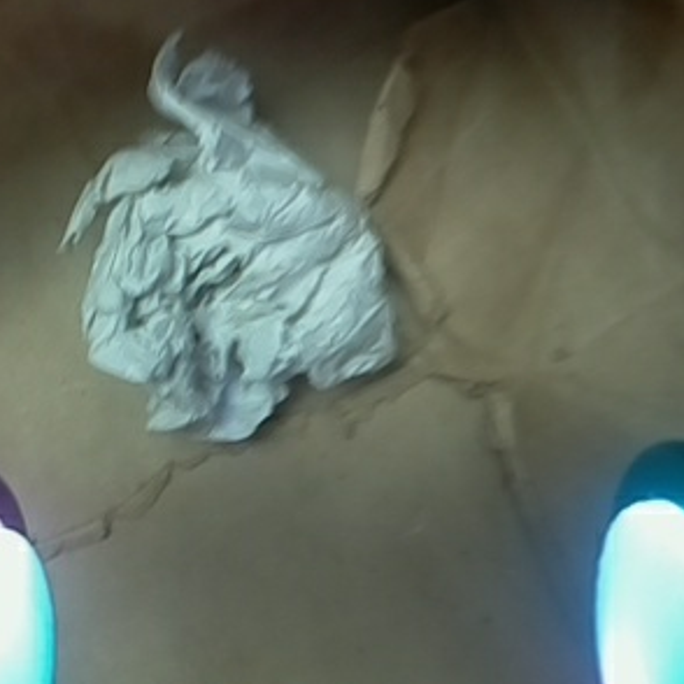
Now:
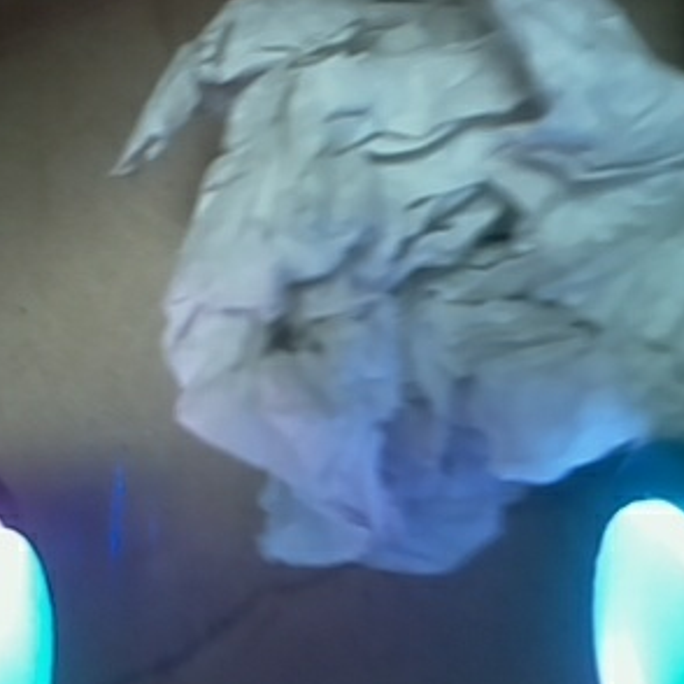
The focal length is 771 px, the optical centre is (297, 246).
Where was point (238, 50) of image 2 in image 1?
[113, 185]
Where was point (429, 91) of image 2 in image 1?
[197, 202]
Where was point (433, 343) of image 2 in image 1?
[218, 320]
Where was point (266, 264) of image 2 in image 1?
[117, 291]
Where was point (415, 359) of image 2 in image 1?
[210, 329]
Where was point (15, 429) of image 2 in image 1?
[23, 386]
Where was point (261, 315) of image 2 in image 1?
[120, 314]
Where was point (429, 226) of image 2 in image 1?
[201, 266]
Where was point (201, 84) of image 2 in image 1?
[95, 205]
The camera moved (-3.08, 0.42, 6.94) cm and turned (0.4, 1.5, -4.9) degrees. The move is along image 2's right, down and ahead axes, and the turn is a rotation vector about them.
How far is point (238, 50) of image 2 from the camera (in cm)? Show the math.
Match in image 1: (113, 185)
Lens distortion: small
Corrected for the turn = (113, 185) rotated by (-0.4, -1.5, 4.9) degrees = (97, 174)
Parallax in x = 97 - 238 = -141 px
Pixels from centre = 97 - 297 = -200 px
Depth = (focal length × move right - pixels from centre × move ahead) / parallax = (771 × (-3.08) - (-200) × 6.94) / (-141) = (-2374.68 - (-1388)) / (-141) = -986.68 / (-141) = 7.0 cm
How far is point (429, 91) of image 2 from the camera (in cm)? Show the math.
Match in image 1: (197, 202)
Lens distortion: small
Corrected for the turn = (197, 202) rotated by (-0.4, -1.5, 4.9) degrees = (180, 198)
Parallax in x = 180 - 429 = -249 px
Pixels from centre = 180 - 297 = -117 px
Depth = (focal length × move right - pixels from centre × move ahead) / parallax = (771 × (-3.08) - (-117) × 6.94) / (-249) = (-2374.68 - (-811.98)) / (-249) = -1562.7 / (-249) = 6.3 cm
